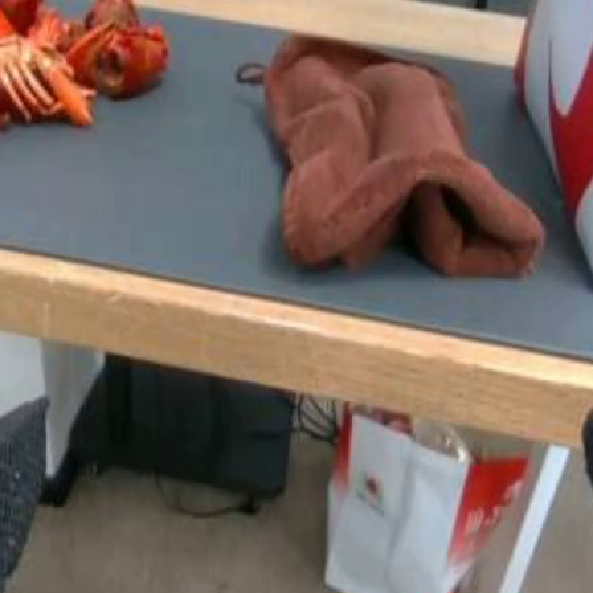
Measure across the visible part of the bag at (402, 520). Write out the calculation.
Real span ≈ 24.0 cm
Endpoints: (329, 491), (477, 551)
Span in pixels = √((477 − 329)² + (551 − 491)²) = 160 px
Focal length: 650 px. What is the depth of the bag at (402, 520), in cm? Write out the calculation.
Depth = focal length × real span / span in pixels = 650 × 24.0 / 160 = 97.5 cm
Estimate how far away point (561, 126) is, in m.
0.334
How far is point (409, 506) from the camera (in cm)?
98.1
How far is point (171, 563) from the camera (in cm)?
113.0
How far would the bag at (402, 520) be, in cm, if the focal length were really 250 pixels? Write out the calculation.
Depth = focal length × real span / span in pixels = 250 × 24.0 / 160 = 37.5 cm
